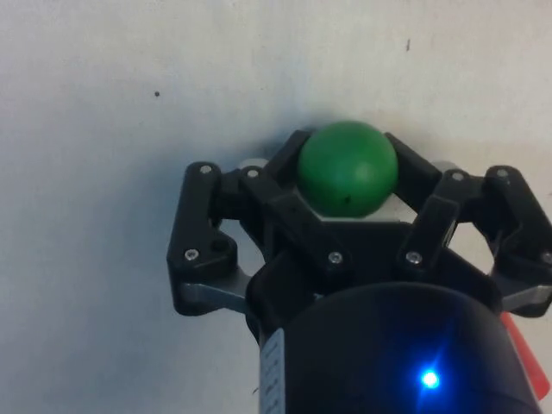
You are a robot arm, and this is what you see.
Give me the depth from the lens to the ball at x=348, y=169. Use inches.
As far as I can tell, the ball at x=348, y=169 is 8.1 in from the camera.
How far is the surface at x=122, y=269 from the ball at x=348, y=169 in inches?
Taking depth into account, the surface at x=122, y=269 and the ball at x=348, y=169 are 6.2 in apart.
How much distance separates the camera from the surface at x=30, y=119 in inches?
The range from the camera to the surface at x=30, y=119 is 9.6 in.
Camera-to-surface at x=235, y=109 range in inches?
Along the camera's viewing axis, the surface at x=235, y=109 is 9.8 in out.
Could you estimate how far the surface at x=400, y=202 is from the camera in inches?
From the viewpoint of this photo, the surface at x=400, y=202 is 11.7 in away.
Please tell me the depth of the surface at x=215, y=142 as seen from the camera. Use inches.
Seen from the camera, the surface at x=215, y=142 lies at a depth of 10.1 in.
